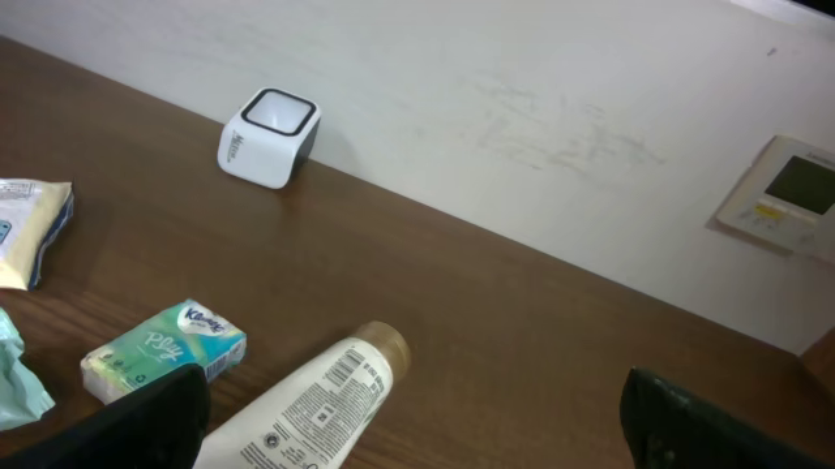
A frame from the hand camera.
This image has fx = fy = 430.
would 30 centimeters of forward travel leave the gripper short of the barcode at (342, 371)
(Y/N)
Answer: N
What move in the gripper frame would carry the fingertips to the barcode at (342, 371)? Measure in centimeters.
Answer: Shift 4.5 centimeters to the left, 11.4 centimeters down and 12.9 centimeters forward.
